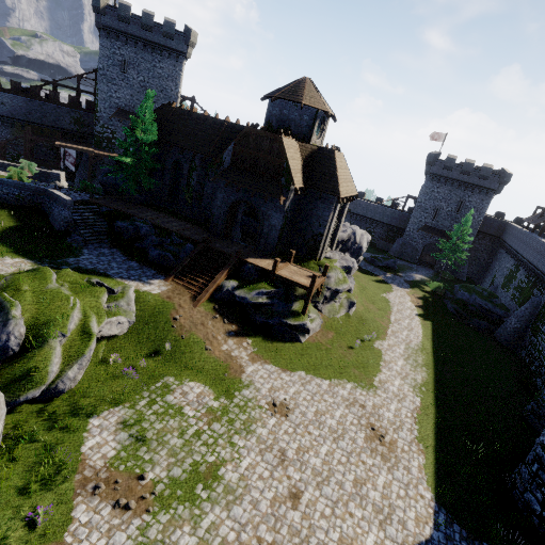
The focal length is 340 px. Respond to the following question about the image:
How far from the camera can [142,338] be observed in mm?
19774

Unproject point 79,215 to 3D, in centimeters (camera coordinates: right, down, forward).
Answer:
(-1502, -443, 2710)

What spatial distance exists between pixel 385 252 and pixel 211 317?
4267cm

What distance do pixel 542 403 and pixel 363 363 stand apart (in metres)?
11.7

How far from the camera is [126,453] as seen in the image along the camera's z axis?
13916 mm

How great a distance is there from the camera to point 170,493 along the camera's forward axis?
12910mm

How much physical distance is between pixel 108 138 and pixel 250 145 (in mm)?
29532

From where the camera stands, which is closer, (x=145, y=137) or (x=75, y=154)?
(x=145, y=137)

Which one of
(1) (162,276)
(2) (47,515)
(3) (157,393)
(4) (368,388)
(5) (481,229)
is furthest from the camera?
(5) (481,229)

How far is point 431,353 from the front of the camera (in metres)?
27.9

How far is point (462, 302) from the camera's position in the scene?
38.6 metres

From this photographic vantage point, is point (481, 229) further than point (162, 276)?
Yes

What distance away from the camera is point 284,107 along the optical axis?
2717cm

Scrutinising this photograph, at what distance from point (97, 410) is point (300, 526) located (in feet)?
31.9

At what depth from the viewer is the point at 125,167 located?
31.9 m

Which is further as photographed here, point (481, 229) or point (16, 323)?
point (481, 229)

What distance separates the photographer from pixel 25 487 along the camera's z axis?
11.8m

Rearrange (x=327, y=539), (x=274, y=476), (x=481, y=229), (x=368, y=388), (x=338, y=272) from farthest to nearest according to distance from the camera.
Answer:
(x=481, y=229) > (x=338, y=272) > (x=368, y=388) > (x=274, y=476) > (x=327, y=539)

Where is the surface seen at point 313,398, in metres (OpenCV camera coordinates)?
(2.31, 7.09, 19.37)

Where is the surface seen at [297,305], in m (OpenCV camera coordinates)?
(1.82, 2.39, 24.84)

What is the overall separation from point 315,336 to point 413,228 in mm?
37850

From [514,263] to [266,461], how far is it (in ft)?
141

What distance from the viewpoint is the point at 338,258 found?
31.9 m
